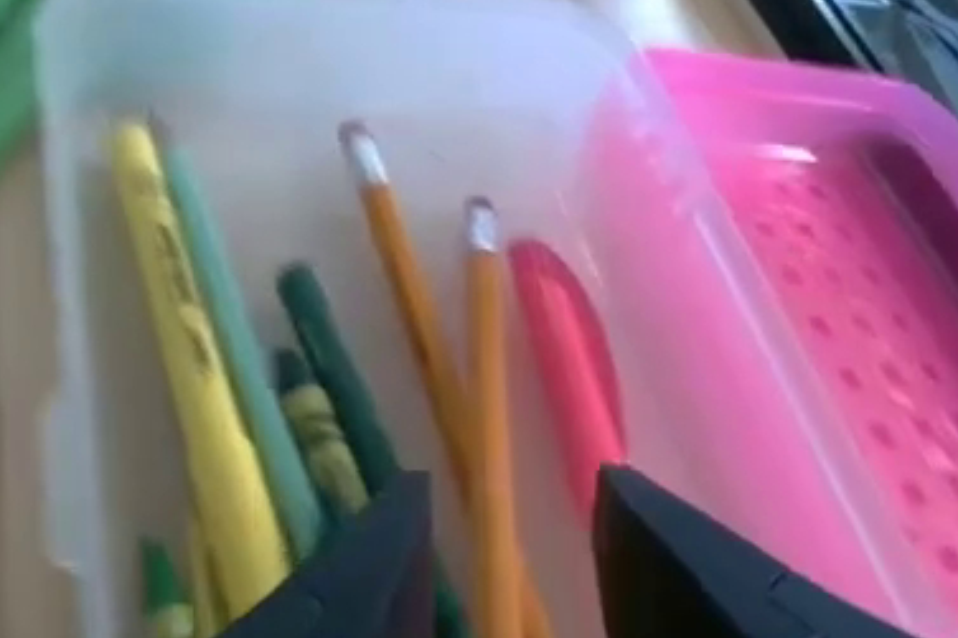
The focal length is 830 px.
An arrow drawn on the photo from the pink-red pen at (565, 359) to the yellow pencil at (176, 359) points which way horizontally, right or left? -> left
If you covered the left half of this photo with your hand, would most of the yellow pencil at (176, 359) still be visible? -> no
